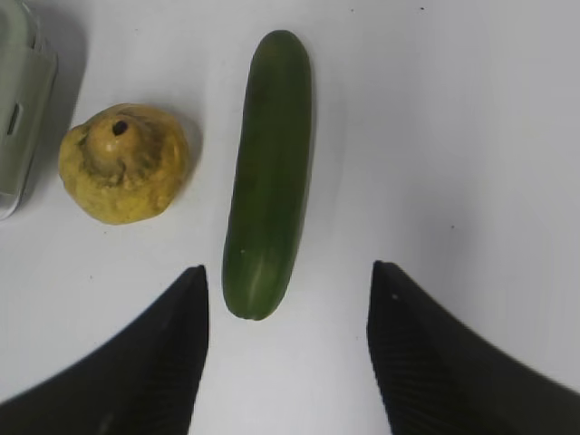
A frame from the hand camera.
Determine how far the end effector tips are from the pear @ column 121, row 163.

Roughly 14.0 centimeters

Is the cucumber @ column 269, row 172 within a radius of 30 centimeters around the gripper fingertips? (yes/no)

Yes

